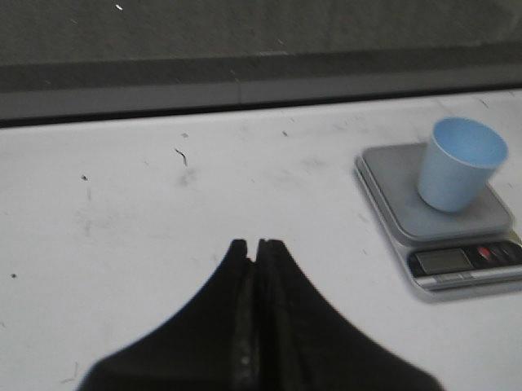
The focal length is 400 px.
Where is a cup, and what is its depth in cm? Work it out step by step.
Location: (465, 152)
Endpoints: (425, 201), (483, 125)
Size in the image = √((483 − 425)² + (201 − 125)²) = 96 px
Real size ≈ 10.1 cm
Distance = focal length × real size ÷ size in the image = 400 × 10.1 ÷ 96 = 42.1 cm
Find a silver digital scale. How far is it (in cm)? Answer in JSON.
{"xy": [462, 254], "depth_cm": 43.4}
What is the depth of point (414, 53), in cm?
60.7
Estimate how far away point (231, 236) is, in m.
0.46
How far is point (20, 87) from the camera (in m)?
0.53
